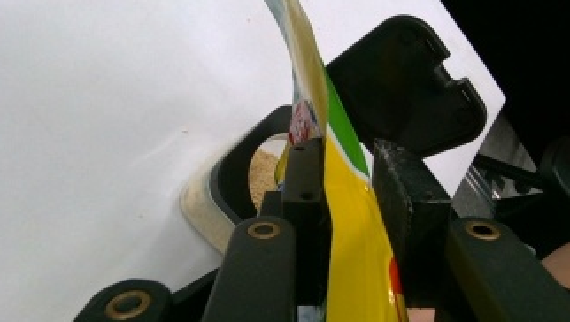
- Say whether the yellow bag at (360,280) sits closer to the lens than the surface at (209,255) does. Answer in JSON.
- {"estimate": true}
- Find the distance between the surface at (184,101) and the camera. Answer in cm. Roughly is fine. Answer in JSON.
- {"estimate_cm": 28}
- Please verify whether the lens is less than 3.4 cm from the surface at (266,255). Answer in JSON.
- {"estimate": false}
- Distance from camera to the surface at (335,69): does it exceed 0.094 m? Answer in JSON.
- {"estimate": true}
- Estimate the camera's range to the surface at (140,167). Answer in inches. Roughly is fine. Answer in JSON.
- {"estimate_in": 10}
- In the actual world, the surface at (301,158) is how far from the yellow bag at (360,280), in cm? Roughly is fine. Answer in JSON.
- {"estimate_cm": 4}
